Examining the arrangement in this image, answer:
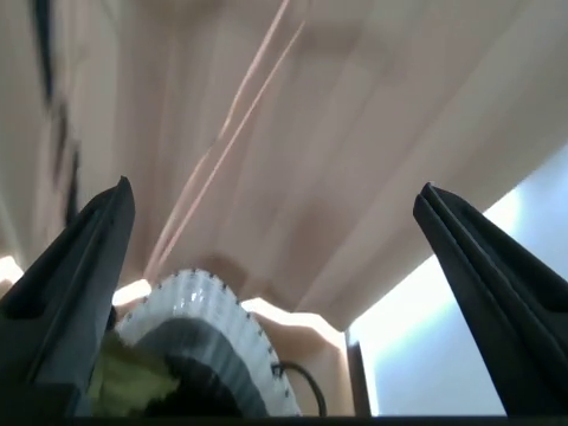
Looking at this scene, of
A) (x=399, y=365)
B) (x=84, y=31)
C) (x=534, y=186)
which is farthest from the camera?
(x=399, y=365)

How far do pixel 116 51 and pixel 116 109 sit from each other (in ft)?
0.407

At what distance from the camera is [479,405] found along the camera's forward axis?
84.4 cm

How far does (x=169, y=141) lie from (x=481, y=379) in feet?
2.794

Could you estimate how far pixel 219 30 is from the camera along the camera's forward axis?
2.132ft

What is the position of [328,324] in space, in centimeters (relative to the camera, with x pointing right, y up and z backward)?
(15.2, -39.2, -135.2)

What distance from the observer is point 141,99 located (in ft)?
2.347

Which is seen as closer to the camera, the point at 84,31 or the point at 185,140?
the point at 84,31

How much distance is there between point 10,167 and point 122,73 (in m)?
0.396

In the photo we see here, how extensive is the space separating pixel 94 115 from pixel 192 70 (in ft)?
0.717

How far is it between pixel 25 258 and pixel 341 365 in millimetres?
1062

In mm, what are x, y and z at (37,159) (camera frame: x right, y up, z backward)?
(-552, 121, -803)

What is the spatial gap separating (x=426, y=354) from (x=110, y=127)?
0.932m

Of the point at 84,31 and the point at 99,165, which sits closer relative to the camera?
the point at 84,31

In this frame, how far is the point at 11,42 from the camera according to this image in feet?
1.944

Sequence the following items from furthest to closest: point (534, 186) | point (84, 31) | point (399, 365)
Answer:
point (399, 365)
point (534, 186)
point (84, 31)

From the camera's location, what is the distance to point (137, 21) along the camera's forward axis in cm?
59.8

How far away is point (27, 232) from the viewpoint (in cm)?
102.1

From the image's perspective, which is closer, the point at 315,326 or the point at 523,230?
the point at 523,230

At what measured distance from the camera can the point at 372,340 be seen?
4.002ft

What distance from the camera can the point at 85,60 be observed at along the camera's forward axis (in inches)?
24.91

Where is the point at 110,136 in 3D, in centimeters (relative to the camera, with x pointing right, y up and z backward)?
(-36.3, 16.0, -76.8)

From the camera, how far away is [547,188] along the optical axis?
0.797 meters
